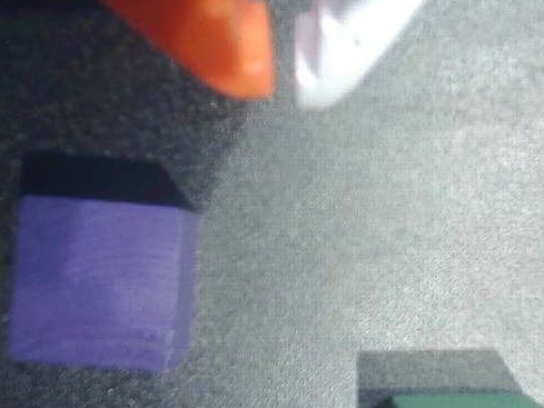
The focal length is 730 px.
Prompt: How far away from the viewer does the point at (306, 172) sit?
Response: 11.1 cm

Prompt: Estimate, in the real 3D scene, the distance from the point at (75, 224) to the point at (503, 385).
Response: 6.7 cm

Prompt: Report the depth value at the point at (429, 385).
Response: 10.9 cm

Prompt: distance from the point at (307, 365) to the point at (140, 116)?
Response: 4.6 cm

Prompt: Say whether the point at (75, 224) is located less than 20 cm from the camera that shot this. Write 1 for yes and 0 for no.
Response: 1

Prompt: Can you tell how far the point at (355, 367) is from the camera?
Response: 11.0 cm

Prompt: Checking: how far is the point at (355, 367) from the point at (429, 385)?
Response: 1.2 cm

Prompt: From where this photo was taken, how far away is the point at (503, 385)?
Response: 10.8 cm

